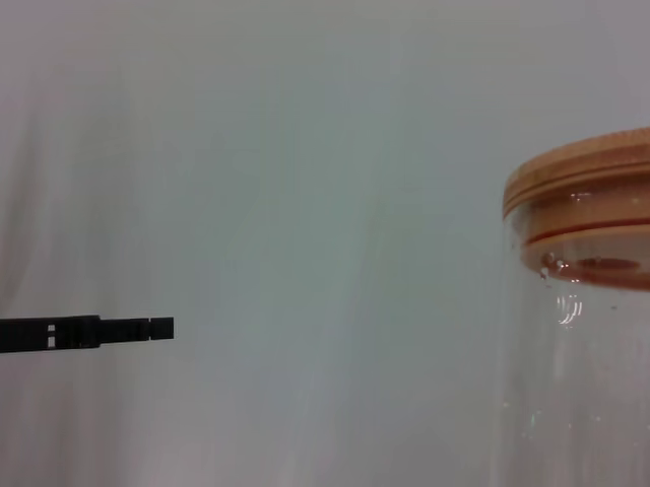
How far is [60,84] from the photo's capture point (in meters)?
0.39

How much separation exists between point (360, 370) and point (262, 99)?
0.18m

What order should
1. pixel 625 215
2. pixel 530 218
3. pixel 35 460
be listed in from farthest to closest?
pixel 35 460
pixel 530 218
pixel 625 215

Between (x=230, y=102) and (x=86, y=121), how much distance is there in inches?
3.49

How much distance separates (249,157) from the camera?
38.6cm

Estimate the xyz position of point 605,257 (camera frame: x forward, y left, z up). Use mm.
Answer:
(273, -120, -5)

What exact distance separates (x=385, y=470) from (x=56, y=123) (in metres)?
0.29

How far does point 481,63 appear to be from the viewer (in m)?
0.40

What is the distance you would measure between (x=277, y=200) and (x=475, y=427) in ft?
0.59

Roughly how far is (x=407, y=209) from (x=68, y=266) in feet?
0.69

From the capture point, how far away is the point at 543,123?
15.43 inches

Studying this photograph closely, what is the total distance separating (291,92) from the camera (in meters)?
0.39

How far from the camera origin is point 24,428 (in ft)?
1.17

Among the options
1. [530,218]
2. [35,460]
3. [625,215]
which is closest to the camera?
[625,215]

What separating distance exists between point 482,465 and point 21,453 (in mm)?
265

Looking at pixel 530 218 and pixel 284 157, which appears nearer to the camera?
pixel 530 218

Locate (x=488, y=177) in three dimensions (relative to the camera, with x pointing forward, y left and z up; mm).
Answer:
(386, -98, 43)

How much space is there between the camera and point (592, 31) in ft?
1.32

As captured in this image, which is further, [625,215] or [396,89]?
[396,89]

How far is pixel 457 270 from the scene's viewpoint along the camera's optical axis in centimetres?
37.7

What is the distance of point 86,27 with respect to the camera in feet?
1.29

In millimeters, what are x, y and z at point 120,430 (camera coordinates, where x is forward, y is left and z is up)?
(361, 123, -108)

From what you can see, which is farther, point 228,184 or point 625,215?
point 228,184
